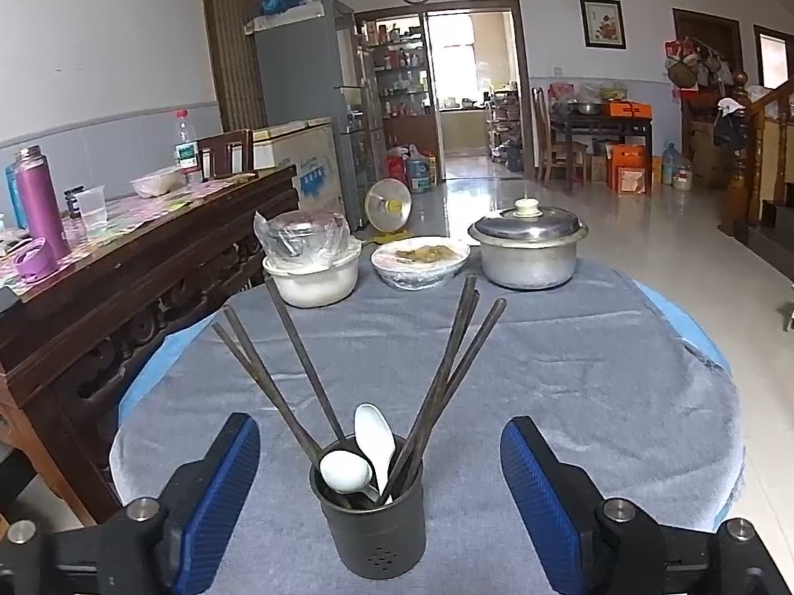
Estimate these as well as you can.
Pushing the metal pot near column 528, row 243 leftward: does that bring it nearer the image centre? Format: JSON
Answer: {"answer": "yes"}
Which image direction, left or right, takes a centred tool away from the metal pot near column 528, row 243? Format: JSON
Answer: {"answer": "left"}
